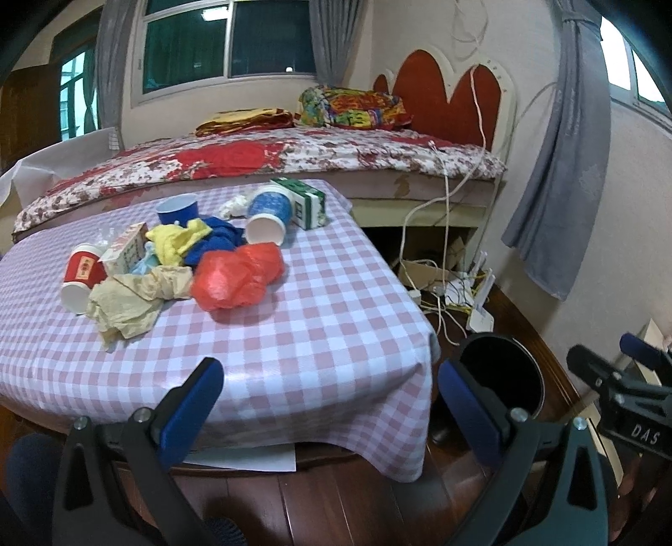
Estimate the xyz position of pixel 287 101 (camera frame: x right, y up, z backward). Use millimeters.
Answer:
(-347, 1577, -1748)

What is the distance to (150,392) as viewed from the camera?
16.9cm

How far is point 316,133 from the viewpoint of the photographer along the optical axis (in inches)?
35.14

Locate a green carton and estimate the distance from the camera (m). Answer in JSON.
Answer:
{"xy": [305, 202], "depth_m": 0.357}

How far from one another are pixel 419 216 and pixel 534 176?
42.4 cm

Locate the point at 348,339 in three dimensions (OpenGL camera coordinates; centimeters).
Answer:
(1.8, -4.7, -22.4)

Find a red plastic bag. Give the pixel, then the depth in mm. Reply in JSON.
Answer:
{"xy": [237, 275], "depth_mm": 223}

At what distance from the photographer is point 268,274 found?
0.254 metres

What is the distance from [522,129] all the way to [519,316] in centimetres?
72.7

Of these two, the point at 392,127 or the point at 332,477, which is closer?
the point at 332,477

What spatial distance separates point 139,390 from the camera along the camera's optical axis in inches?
6.57

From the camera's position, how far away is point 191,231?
10.75 inches

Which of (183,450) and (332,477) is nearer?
(183,450)

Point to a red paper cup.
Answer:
(82, 277)

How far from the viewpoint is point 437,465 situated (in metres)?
0.475

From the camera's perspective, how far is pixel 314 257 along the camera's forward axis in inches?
12.88

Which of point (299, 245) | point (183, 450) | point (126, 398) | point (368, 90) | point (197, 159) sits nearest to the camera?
point (183, 450)

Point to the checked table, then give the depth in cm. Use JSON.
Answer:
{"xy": [294, 336], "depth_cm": 22.6}

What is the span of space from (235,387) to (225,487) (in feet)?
1.502

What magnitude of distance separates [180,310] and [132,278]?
0.067 m

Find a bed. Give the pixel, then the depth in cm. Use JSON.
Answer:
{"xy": [252, 160], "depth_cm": 58.8}

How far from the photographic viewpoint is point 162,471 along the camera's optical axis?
0.138 feet
